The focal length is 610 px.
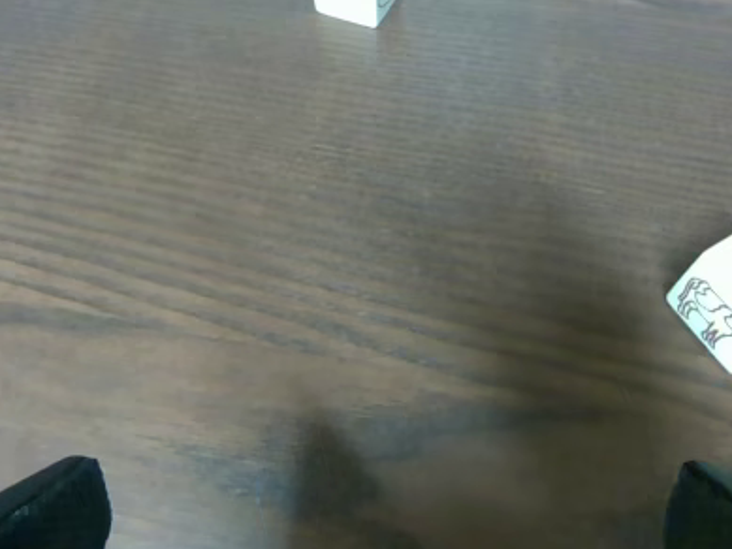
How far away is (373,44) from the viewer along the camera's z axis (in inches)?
10.05

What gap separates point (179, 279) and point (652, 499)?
16.0 cm

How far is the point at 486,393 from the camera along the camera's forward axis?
184 mm

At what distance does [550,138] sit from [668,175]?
4.4 cm

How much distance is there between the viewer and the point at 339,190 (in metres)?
0.221

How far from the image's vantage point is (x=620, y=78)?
9.48 inches

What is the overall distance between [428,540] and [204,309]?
10.0cm

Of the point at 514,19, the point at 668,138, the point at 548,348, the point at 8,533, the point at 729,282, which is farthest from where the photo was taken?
the point at 514,19

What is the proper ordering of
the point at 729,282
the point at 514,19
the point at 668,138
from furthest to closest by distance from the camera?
1. the point at 514,19
2. the point at 668,138
3. the point at 729,282

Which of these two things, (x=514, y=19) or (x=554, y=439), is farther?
(x=514, y=19)

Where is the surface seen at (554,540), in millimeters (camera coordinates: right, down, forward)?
(51, 73, 165)

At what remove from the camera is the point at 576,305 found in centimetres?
19.6

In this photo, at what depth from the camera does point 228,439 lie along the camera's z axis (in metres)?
0.182

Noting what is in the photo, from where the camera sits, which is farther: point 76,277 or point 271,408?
point 76,277

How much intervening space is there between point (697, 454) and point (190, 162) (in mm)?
195

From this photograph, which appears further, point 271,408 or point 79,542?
point 271,408

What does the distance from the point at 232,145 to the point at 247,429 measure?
0.109 metres

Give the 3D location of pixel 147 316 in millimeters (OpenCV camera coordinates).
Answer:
(-71, 14, 201)

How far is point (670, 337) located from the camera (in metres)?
0.189

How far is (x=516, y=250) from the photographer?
0.206m

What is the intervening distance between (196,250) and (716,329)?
16.7cm

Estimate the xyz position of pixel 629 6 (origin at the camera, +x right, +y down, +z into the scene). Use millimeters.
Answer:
(114, -116, 260)

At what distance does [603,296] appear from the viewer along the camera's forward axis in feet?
0.646
